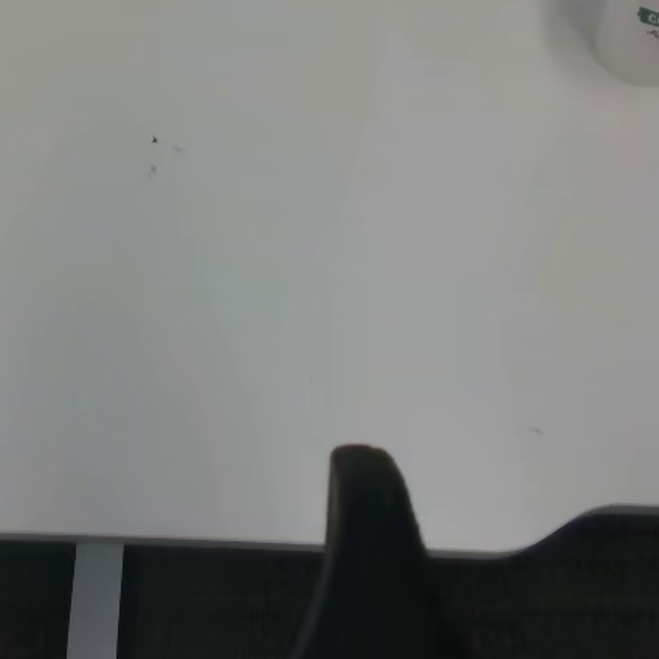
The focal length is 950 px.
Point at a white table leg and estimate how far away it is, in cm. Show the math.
Position in the image: (92, 636)
Endpoints: (72, 600), (119, 603)
Span in the image = sqrt((119 - 72)**2 + (603 - 600)**2) = 47 px
Actual span ~ 6.3 cm
Distance from the camera = focal length * actual span / span in the image = 950 * 6.3 / 47 = 127.3 cm
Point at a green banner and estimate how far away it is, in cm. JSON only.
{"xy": [655, 19], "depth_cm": 55.9}
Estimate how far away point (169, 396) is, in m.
0.514
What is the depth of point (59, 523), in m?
0.484
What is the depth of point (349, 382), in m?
0.517
